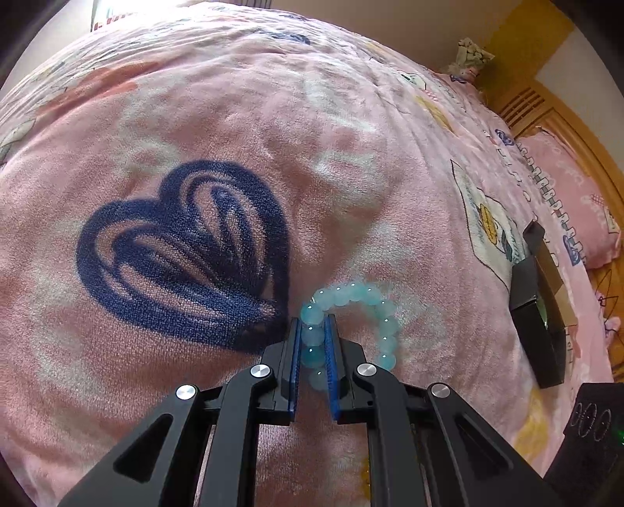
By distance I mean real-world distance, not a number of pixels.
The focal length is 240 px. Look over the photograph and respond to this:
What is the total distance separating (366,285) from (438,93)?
736mm

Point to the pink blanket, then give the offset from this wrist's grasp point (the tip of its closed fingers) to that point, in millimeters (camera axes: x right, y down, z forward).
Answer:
(351, 155), offset (33, -126, 46)

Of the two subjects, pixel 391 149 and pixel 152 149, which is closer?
pixel 152 149

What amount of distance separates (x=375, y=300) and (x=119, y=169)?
0.582 feet

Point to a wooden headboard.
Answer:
(546, 113)

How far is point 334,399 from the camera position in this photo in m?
0.070

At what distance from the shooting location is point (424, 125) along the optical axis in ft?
0.974

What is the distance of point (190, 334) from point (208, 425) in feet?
0.144

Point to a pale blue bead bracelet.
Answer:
[353, 293]

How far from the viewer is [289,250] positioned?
0.131 metres

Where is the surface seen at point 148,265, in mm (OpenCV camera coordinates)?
(-79, -2, 97)

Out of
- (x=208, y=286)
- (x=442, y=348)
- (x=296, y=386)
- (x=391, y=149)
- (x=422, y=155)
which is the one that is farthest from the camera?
(x=422, y=155)

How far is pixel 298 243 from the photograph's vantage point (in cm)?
13.4

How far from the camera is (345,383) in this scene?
7.5cm

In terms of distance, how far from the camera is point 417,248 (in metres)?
0.159

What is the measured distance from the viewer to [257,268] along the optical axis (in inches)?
4.72

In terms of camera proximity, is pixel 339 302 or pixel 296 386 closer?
pixel 296 386

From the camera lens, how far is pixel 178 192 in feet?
0.380

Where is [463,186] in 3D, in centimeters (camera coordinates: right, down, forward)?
(19.6, -10.5, 25.0)

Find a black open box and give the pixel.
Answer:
(538,343)

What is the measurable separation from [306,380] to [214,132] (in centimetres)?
16.9
